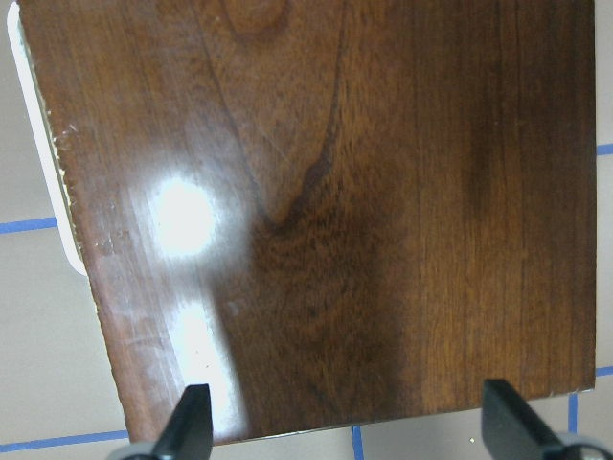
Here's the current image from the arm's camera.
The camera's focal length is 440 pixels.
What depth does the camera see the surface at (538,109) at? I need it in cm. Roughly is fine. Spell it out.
twenty-two centimetres
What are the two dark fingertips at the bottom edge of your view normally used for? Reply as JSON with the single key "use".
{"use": "gripping and holding objects"}
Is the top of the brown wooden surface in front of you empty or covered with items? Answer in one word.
Empty
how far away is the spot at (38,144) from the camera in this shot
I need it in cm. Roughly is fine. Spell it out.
forty-one centimetres
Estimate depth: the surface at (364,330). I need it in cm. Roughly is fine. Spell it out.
twenty-four centimetres
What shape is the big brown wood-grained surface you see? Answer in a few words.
Flat and roughly rectangular
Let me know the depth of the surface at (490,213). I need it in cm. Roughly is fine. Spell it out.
twenty-three centimetres
